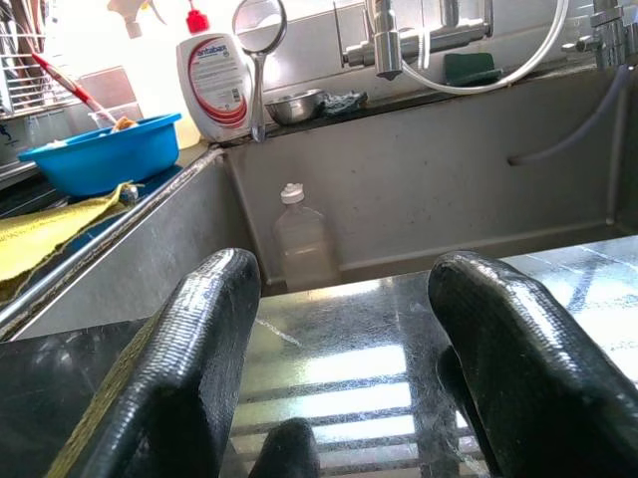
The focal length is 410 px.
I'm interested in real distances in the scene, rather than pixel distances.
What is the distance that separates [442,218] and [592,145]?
0.692 ft

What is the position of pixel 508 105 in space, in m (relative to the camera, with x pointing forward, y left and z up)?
(0.507, -0.235, 0.167)

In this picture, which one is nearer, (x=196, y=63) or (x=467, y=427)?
(x=467, y=427)

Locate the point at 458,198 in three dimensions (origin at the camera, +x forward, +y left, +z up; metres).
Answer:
(0.562, -0.188, 0.053)

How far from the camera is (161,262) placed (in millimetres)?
338

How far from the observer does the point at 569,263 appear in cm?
13.0

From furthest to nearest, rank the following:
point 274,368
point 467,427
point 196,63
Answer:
1. point 196,63
2. point 274,368
3. point 467,427

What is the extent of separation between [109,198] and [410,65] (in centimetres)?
36.8

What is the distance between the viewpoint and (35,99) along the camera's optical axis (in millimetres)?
481

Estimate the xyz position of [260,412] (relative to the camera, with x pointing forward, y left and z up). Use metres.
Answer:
(0.101, 0.016, -0.044)

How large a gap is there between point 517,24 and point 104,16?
52.9 cm

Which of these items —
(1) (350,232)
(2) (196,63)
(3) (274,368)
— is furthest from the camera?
(1) (350,232)

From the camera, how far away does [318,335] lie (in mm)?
122

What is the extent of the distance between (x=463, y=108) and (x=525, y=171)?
0.13m

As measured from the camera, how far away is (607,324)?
3.98 inches

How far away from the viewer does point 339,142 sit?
537 mm

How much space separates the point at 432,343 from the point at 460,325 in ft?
0.07

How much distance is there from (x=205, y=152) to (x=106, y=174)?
13.2 cm

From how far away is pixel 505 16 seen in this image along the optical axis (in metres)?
0.50

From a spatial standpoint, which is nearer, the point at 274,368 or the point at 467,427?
the point at 467,427

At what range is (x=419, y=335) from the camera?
0.374 ft

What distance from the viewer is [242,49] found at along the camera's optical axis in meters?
0.52

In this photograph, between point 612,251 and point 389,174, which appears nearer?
point 612,251
